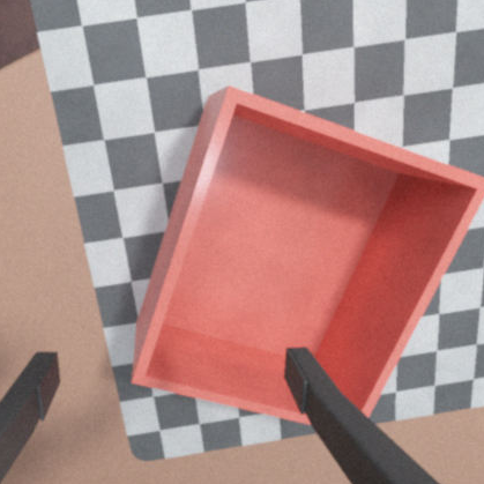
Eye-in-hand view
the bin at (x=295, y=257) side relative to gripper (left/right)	right
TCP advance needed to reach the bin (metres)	0.188
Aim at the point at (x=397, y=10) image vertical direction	up
